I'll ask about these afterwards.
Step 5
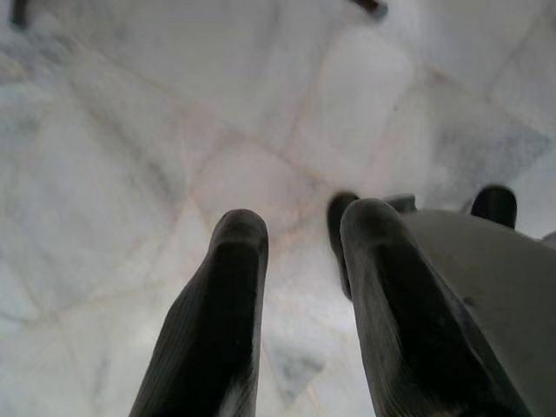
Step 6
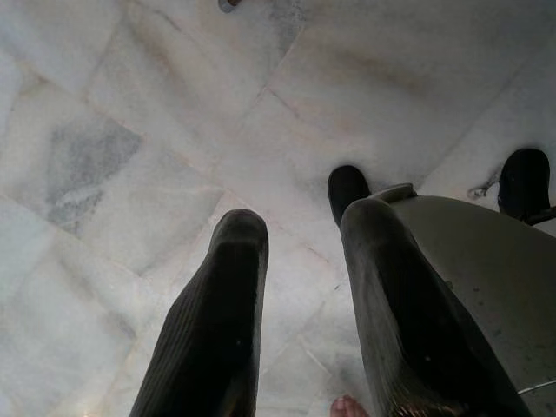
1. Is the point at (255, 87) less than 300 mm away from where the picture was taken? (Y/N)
N
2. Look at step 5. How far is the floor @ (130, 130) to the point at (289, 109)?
282 mm
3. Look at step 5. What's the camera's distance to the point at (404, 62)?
589 mm
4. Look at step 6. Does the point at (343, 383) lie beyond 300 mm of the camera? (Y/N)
Y
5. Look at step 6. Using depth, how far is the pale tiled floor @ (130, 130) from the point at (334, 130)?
366 mm
